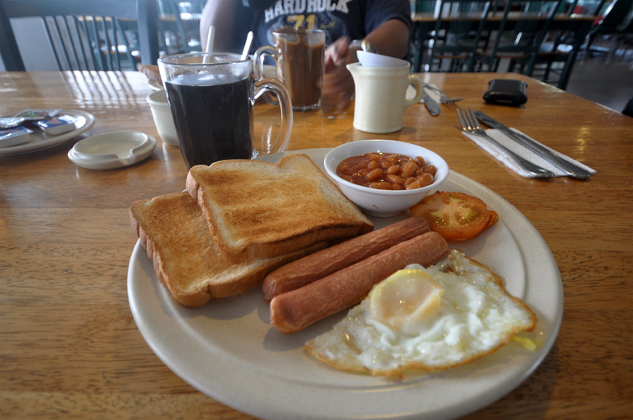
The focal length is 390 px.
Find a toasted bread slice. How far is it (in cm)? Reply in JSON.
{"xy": [195, 250], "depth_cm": 22.8}
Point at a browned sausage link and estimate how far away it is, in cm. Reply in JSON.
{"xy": [351, 282], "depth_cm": 19.9}
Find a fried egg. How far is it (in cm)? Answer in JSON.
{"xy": [425, 320], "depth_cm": 18.2}
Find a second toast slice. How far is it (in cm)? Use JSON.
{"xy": [272, 206], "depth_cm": 25.9}
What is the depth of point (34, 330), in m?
0.190
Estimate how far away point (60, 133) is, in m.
0.374
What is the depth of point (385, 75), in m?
0.379
